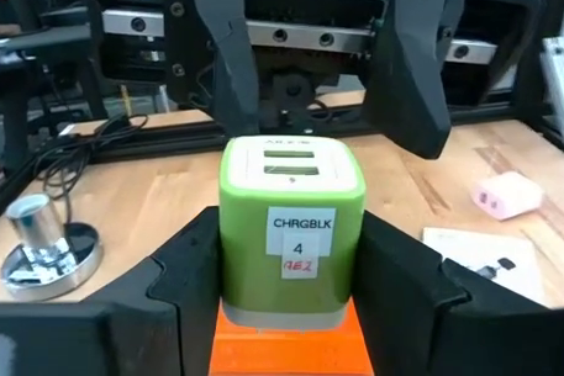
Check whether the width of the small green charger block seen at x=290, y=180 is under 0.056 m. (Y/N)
Y
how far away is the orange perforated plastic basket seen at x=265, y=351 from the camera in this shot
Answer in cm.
25.9
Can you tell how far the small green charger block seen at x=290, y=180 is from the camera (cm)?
8.9
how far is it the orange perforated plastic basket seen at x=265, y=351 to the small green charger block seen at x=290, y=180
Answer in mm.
209
